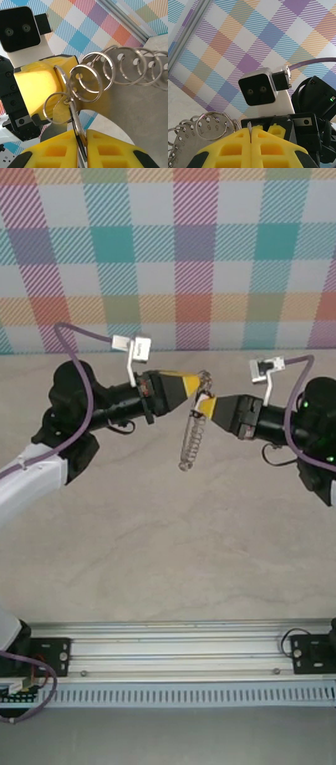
sensor-to-spot at <146, 21> distance:
69.2 centimeters
camera-to-key at pixel <78, 134> distance:
7.7 centimeters
closer to camera (the spot at <50, 100> vs the spot at <103, 21>):
the spot at <50, 100>
